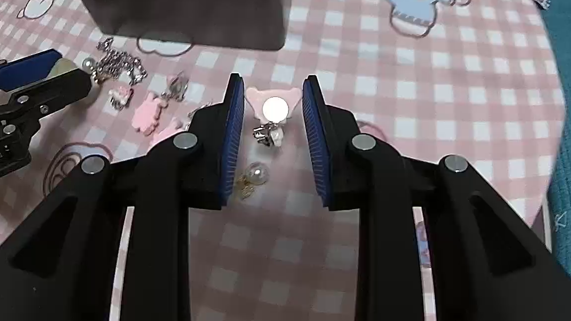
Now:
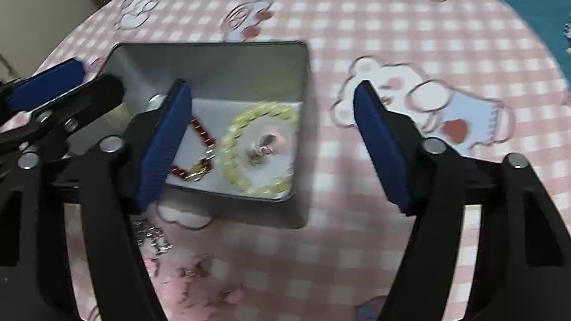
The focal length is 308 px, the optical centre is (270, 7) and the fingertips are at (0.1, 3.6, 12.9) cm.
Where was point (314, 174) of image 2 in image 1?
[290, 8]
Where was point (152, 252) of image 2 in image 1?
[127, 82]
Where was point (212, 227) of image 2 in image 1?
[190, 52]
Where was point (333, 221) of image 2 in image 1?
[307, 45]
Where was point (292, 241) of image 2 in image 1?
[269, 63]
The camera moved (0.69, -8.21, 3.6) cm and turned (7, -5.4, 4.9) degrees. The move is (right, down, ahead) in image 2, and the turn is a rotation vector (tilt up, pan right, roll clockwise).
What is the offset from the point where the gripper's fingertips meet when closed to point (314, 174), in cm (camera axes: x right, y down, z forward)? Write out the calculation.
In image 1: (290, 8)
Lens distortion: too large to triangulate
Estimated depth ≈ 16.6 cm
Right of the camera ≈ 2.7 cm
Down from the camera ≈ 10.2 cm
Offset = (right, down, depth) − fingertips = (2.7, 10.2, 16.6) − (0.1, 3.6, 12.9) = (2.6, 6.6, 3.7) cm
If I closed now, would that point be between the fingertips? no
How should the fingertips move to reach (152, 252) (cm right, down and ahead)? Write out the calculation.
In image 1: (127, 82)
Lens distortion: too large to triangulate
Estimated depth ≈ 14.1 cm
Right of the camera ≈ -7.7 cm
Down from the camera ≈ 16.0 cm
Offset = (right, down, depth) − fingertips = (-7.7, 16.0, 14.1) − (0.1, 3.6, 12.9) = (-7.8, 12.4, 1.2) cm
If I closed now, would that point be between the fingertips? no
